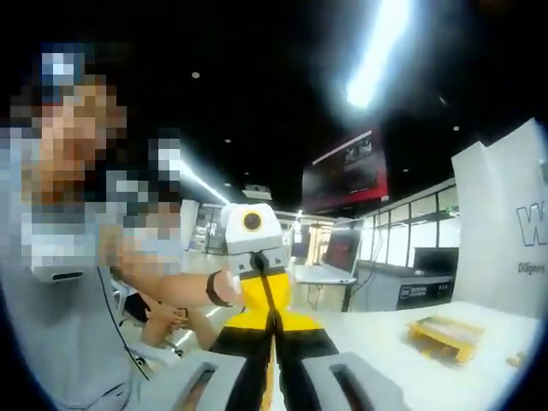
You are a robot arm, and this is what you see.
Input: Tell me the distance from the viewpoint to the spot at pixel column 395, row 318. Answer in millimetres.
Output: 524 mm
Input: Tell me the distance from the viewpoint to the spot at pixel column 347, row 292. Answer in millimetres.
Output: 813 mm
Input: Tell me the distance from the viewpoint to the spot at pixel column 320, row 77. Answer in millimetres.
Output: 1470 mm
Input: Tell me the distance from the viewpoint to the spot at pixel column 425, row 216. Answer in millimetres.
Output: 3075 mm
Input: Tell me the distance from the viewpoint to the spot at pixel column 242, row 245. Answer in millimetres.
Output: 226 mm
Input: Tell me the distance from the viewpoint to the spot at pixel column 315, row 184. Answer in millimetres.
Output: 991 mm
